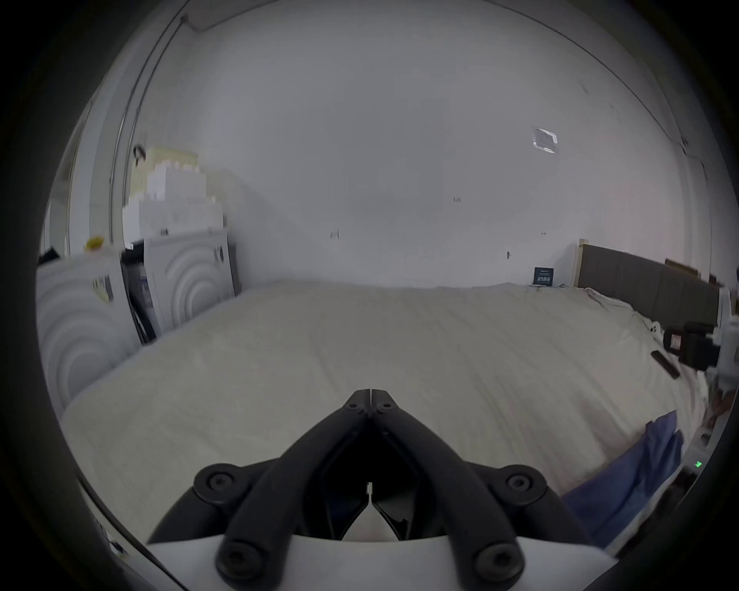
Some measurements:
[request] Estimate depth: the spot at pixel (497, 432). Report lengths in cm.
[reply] About 25.5 cm.
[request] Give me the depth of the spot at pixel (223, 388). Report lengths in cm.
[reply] 33.6 cm or so.
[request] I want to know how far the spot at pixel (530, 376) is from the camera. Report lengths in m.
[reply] Its depth is about 0.363 m.
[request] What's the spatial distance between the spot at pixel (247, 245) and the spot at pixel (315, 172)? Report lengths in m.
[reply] They're about 0.564 m apart.
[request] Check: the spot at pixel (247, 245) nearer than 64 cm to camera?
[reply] no
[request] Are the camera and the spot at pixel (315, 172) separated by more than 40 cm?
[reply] yes
